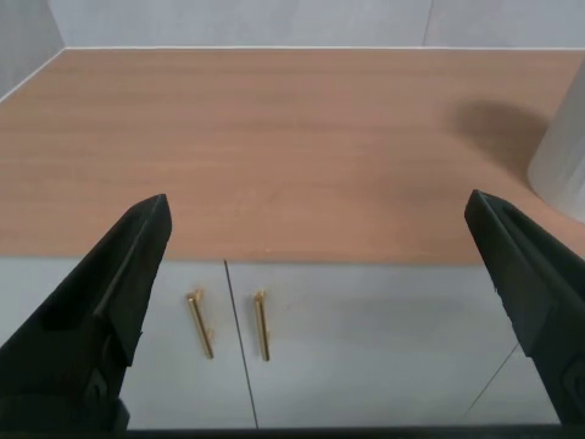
From where this photo was taken, how far away is the point at (165, 110)? Roughly is fine. Tell me briefly.
Answer: Looks like 65 centimetres.
Is the point at (394, 411) or is the point at (224, 285) the farther one from the camera? Tell me briefly.
Answer: Looks like the point at (394, 411).
Checking: how far is the point at (184, 106) from my camera right now? Roughly is fine. Tell me briefly.
Answer: Roughly 66 centimetres from the viewpoint.
how far away is the point at (447, 342) from the camera in this shot
Roughly is fine. Tell me briefly.
Answer: It's about 57 centimetres away.
